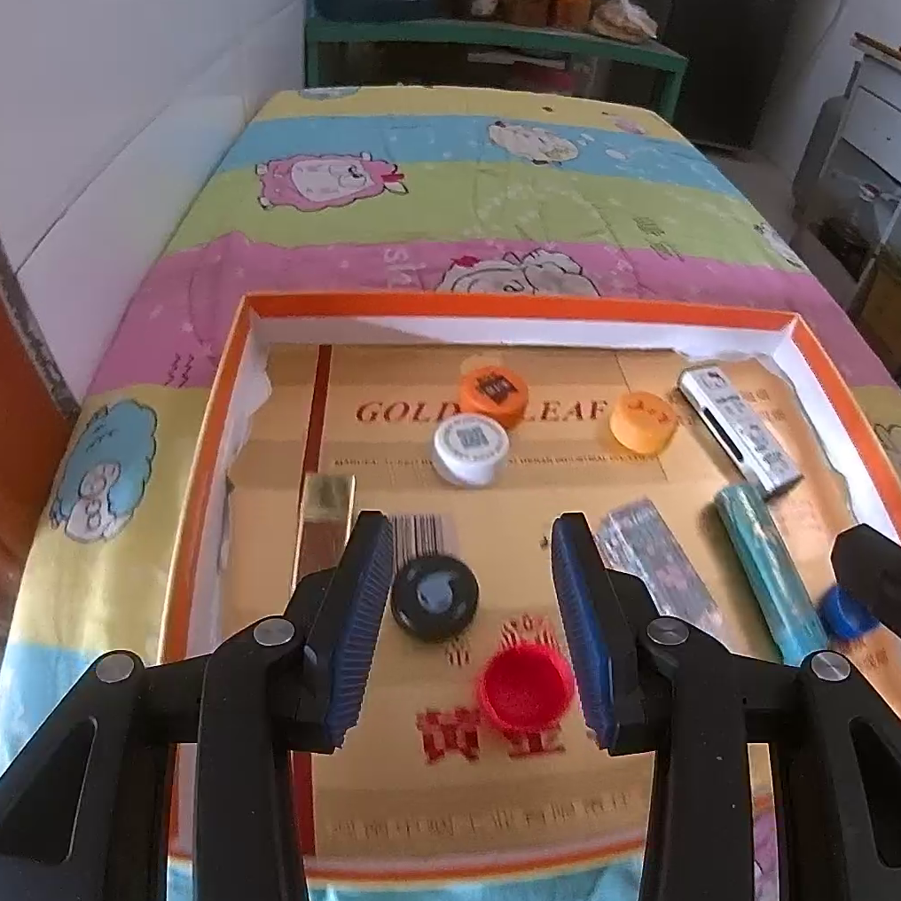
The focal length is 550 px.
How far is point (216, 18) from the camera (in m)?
0.39
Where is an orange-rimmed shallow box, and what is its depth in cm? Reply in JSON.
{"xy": [325, 383], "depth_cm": 24.7}
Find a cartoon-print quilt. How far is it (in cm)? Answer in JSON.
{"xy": [453, 191], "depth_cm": 39.6}
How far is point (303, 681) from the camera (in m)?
0.07
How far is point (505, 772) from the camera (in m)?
0.14
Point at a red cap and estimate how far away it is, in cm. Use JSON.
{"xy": [528, 684], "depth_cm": 15.9}
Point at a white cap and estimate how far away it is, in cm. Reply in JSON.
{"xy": [468, 443], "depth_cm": 21.3}
